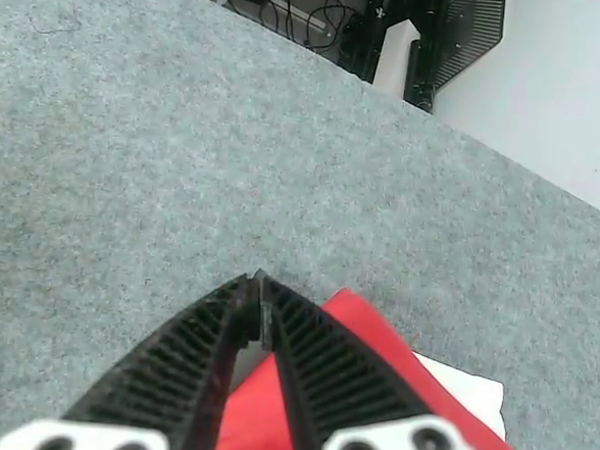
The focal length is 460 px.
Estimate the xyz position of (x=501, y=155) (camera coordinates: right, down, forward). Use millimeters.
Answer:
(178, -61, 416)

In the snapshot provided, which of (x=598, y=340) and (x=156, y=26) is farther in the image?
(x=598, y=340)

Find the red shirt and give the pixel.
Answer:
[377,335]

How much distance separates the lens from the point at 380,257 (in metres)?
0.347

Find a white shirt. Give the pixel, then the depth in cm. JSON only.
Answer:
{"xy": [464, 389], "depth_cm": 33.5}

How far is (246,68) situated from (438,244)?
201 mm

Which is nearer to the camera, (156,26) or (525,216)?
(156,26)

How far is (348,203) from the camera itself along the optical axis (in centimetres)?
35.0

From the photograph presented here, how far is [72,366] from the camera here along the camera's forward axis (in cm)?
25.9

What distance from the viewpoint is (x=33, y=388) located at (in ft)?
0.820

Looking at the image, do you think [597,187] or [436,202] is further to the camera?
[597,187]

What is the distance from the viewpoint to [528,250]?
15.64 inches

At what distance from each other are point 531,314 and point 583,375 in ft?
0.215

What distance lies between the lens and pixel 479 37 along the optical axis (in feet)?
2.986

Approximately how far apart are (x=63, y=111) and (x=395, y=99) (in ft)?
0.831

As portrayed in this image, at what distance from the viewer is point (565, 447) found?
35.7cm

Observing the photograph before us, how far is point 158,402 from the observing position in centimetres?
8.5

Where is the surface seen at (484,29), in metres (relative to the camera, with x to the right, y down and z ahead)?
(0.352, -0.375, 0.903)

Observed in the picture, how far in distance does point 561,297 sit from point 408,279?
0.146 meters
